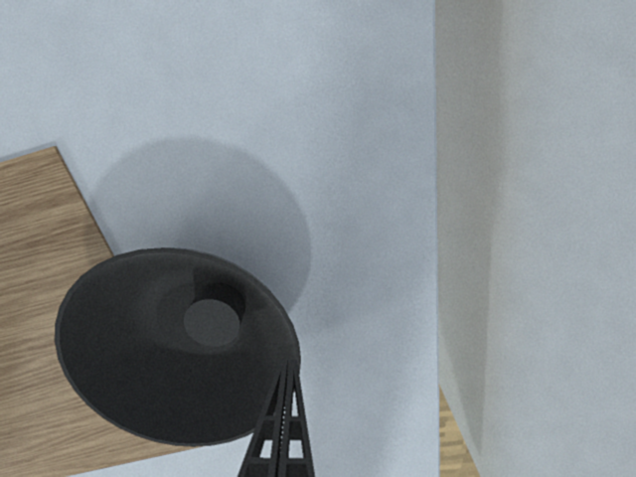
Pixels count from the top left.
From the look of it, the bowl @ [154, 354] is 0.27 m from the camera.
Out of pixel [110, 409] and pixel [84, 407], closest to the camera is pixel [110, 409].
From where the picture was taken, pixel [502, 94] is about 0.23 m away.
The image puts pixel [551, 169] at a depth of 0.19 m.
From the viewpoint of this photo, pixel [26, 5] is 0.19 m away.
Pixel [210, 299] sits 0.23 m from the camera.
